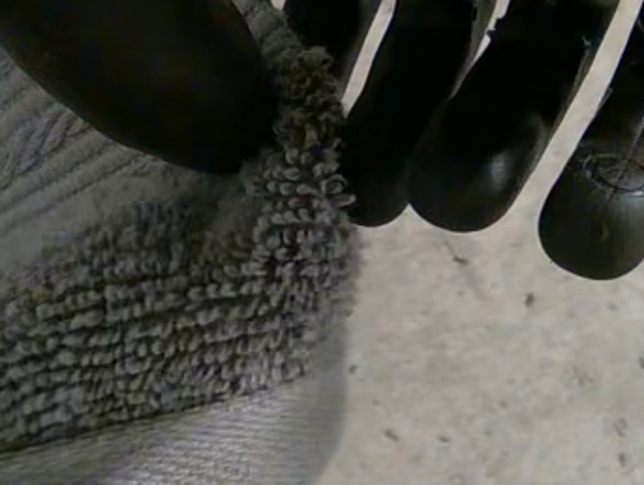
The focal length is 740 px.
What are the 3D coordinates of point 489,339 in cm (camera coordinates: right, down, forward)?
(12.8, 7.5, 56.0)

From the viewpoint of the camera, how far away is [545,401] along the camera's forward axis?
1.821 ft

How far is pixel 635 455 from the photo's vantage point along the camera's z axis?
0.552 m

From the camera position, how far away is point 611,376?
1.834ft

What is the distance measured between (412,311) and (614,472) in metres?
0.201

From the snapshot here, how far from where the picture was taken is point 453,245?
1.857ft

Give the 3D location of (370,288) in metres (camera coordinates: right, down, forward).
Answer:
(0.037, 0.035, 0.562)

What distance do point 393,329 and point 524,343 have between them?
103 millimetres

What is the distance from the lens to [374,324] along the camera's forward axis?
55.8 cm

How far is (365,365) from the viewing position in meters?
0.555

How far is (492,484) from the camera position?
546 millimetres

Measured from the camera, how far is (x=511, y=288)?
565 mm

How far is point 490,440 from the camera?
1.805ft

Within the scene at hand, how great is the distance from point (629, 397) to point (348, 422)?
0.221 m

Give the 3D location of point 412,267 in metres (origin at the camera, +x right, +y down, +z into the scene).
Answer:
(0.069, 0.020, 0.564)
